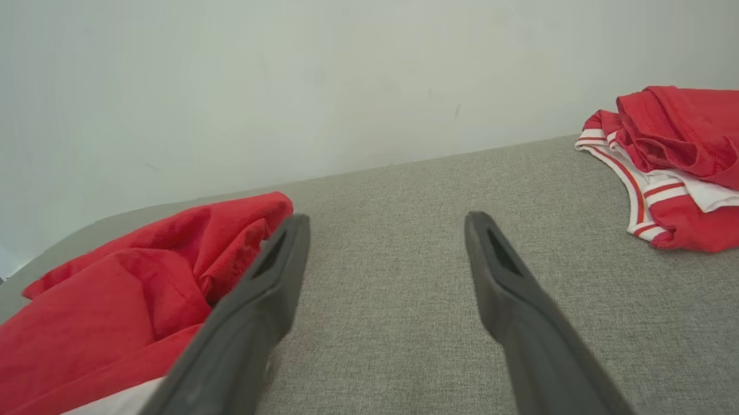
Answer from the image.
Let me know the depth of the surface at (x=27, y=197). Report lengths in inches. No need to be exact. 32 inches.
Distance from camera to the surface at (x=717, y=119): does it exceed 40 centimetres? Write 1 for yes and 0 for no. 0
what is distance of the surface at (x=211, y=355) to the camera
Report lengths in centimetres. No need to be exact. 7 centimetres.
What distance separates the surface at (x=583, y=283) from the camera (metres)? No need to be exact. 0.20 metres.
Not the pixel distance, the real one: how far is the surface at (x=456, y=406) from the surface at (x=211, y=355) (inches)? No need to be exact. 5 inches.
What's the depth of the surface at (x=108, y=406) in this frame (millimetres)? 178 millimetres.
